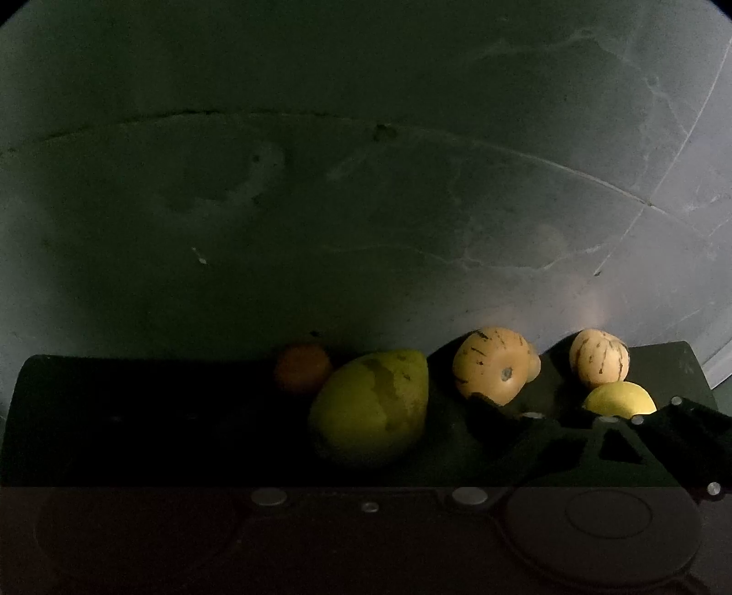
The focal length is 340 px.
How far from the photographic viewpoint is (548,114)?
0.292 feet

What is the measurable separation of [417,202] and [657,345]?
1.155ft

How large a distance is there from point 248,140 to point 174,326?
0.333 feet

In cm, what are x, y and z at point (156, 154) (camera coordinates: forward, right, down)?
(8.0, -6.6, -5.1)

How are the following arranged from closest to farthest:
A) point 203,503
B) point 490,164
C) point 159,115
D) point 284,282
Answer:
point 203,503
point 159,115
point 490,164
point 284,282

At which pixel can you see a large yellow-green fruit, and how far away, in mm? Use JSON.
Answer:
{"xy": [371, 408], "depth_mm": 130}

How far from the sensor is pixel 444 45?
0.070 m

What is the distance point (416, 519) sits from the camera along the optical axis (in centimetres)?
5.3

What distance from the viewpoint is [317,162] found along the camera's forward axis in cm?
9.7

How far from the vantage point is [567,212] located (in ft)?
0.415

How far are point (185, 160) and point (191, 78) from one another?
2.7 centimetres

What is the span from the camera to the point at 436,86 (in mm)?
81

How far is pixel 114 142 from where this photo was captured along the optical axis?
0.236ft

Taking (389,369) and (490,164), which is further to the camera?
(389,369)

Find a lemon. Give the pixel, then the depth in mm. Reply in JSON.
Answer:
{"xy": [620, 398], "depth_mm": 164}

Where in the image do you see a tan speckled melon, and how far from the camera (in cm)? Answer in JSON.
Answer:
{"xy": [494, 366], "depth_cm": 17.1}

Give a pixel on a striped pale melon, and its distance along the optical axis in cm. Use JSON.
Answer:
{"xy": [600, 357], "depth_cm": 19.2}

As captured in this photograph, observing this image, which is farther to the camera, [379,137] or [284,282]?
[284,282]

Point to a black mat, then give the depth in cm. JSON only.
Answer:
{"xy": [137, 412], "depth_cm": 14.9}

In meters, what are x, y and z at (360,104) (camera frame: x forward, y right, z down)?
(0.083, -0.003, -0.061)

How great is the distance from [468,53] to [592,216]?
9.8cm

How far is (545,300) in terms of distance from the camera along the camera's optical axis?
17.9cm
